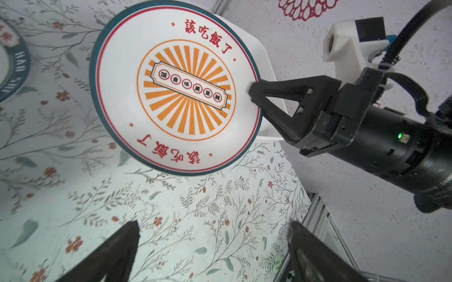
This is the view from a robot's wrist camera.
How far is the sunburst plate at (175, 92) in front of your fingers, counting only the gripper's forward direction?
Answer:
10.4 cm
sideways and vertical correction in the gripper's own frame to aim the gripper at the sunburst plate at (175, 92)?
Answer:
Left by 4.2 cm and up by 5.5 cm
